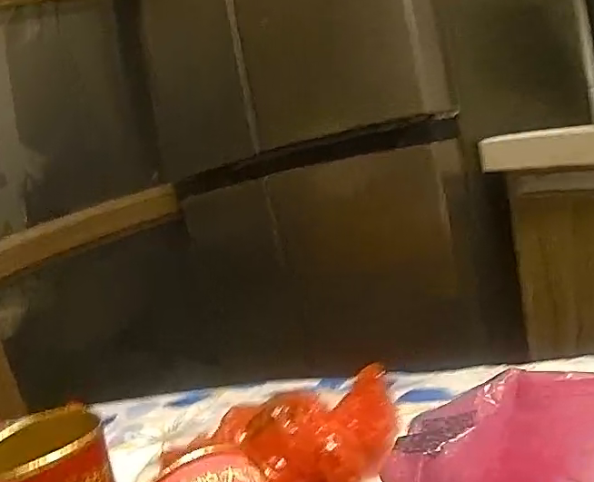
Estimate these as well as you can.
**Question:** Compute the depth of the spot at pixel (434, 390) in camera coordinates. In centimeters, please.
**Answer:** Depth: 36.9 cm.

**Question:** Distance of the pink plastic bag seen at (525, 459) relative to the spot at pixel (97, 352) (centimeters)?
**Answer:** approx 123.0 cm

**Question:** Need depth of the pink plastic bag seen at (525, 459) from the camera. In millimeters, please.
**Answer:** It's roughly 122 mm from the lens.

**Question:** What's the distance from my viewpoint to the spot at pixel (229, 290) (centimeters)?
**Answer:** Maybe 122.7 cm.

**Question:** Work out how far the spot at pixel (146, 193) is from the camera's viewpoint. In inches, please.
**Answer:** The depth is 51.4 in.

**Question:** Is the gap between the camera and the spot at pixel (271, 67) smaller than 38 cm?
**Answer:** no

